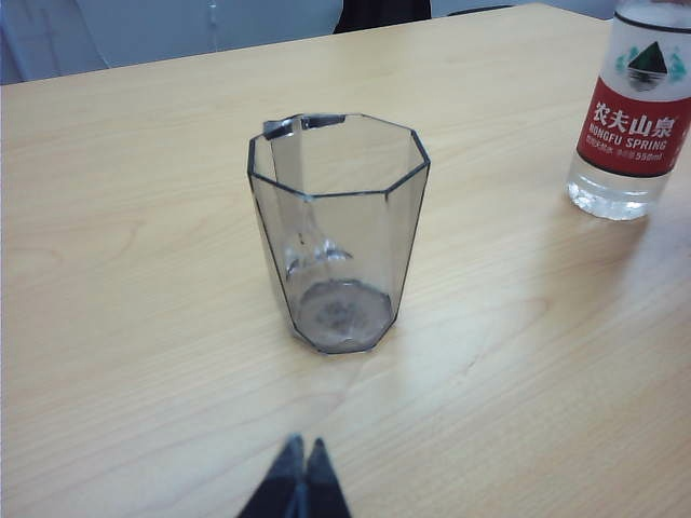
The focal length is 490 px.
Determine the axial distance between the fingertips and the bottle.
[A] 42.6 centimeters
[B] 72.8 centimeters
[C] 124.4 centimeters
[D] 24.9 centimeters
[D] 24.9 centimeters
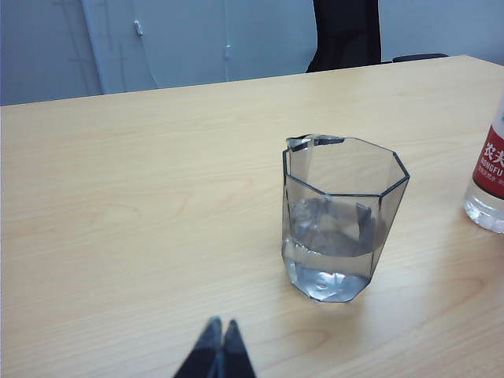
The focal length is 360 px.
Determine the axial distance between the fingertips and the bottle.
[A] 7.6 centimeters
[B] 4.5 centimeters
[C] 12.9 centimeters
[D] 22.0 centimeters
[D] 22.0 centimeters
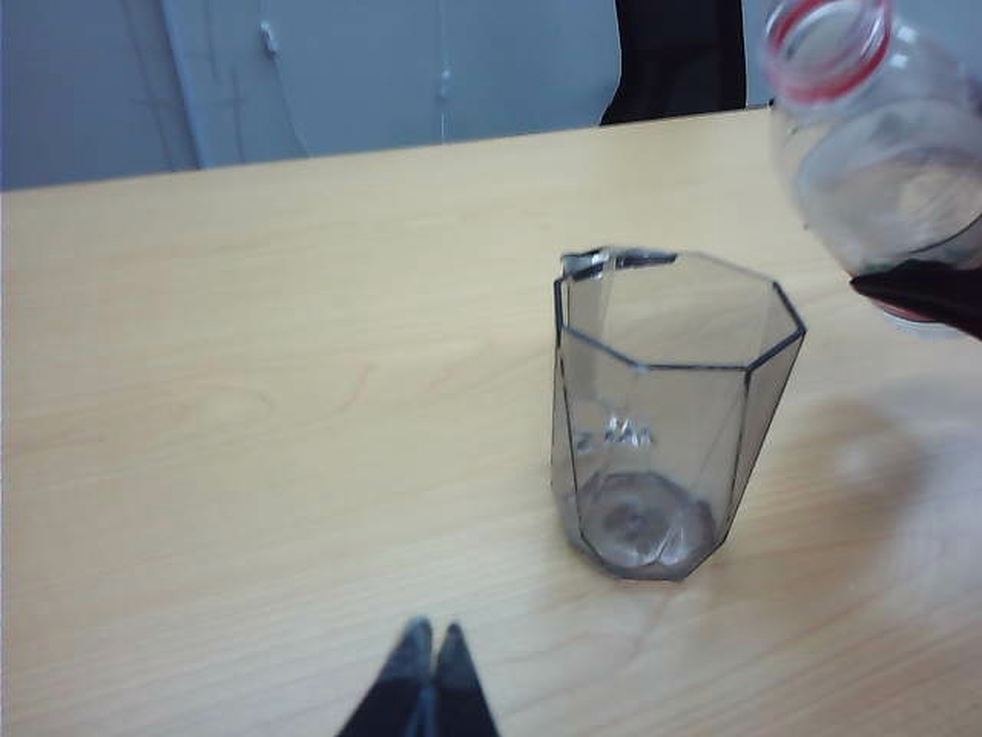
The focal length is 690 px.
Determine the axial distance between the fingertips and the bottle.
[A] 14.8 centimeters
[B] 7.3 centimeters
[A] 14.8 centimeters
